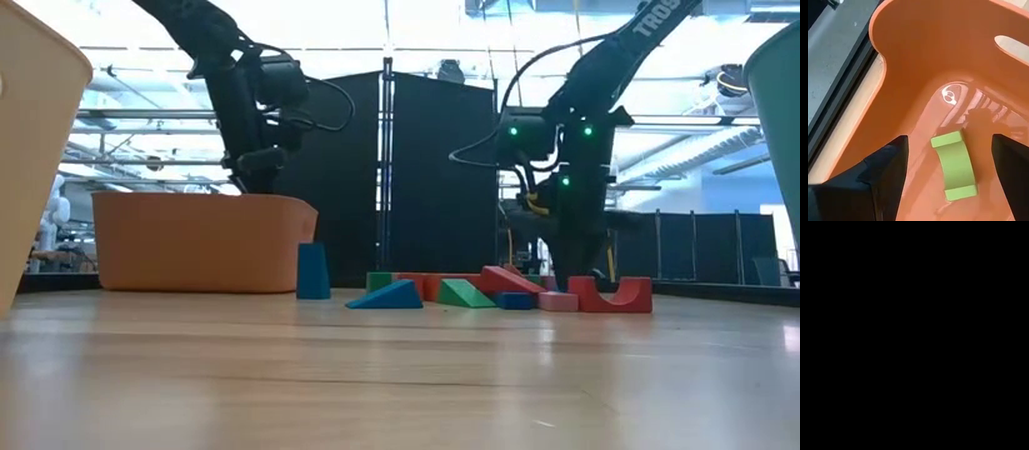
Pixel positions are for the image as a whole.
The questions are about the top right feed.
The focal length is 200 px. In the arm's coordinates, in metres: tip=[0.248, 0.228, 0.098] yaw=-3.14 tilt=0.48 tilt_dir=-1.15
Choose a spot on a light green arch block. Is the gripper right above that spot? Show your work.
Light green arch block: at (954, 165)
Where the gripper would land: (960, 139)
Error right in the picture: about -0.007 m
Error up in the picture: about -0.025 m
Picture right, in the arm's axes = (cos(yaw), sin(yaw)) = (cos(-3.14), sin(-3.14)) = (-1.000, -0.002)
Picture up, in the arm's axes = (-sin(yaw), cos(yaw)) = (0.002, -1.000)
Move = error right * picture right + error up * picture up = -0.007 * (-1.000, -0.002) + (-0.025) * (0.002, -1.000) = (0.007, 0.025) m
Target = tip + move = (0.248, 0.228) + (0.007, 0.025) = (0.255, 0.253) m
Distance to move = sqrt(0.007^2 + 0.025^2) = 0.026 m
Lined up (within 0.02 m)? 0.026 >= 0.02, so no
